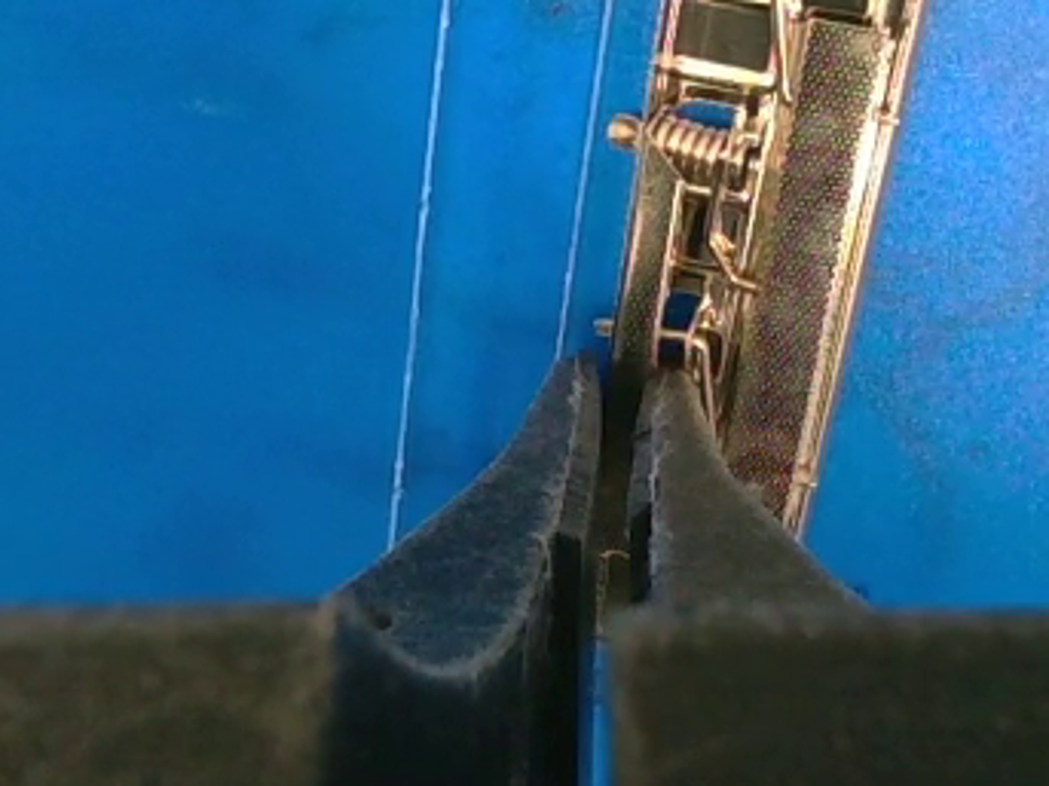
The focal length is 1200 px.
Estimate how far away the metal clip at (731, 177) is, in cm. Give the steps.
Physical size ≈ 2.7 cm
Endpoints: (641, 158), (877, 210)
Size in pixels = √((877 − 641)² + (210 − 158)²) = 242 px
Distance from the camera = focal length × physical size ÷ size in pixels = 1200 × 2.7 ÷ 242 = 13.4 cm
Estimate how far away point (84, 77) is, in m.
0.142
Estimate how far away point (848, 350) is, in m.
0.153
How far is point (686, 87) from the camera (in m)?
0.133
